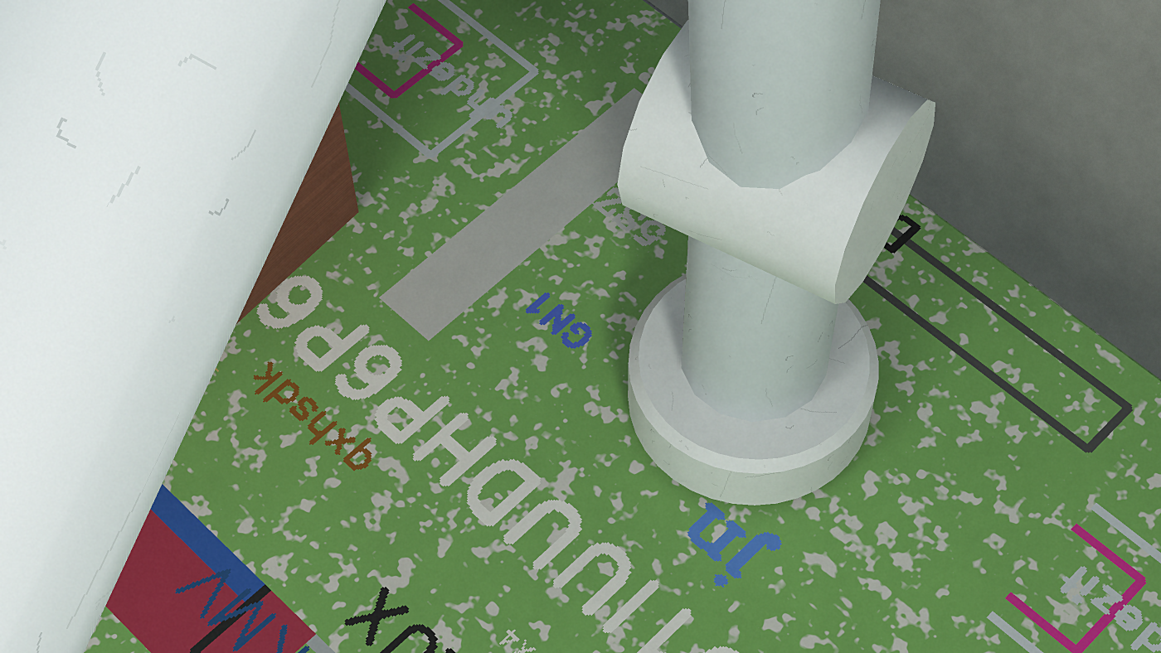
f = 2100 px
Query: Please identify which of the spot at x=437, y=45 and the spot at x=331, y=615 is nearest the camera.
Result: The spot at x=331, y=615
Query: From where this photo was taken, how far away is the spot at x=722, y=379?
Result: 795 mm
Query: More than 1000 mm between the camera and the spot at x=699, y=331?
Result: No
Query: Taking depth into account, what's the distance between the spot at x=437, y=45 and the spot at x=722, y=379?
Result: 252 mm
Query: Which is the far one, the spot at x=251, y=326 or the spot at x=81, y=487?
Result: The spot at x=251, y=326
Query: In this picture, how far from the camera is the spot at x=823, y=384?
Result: 823 mm
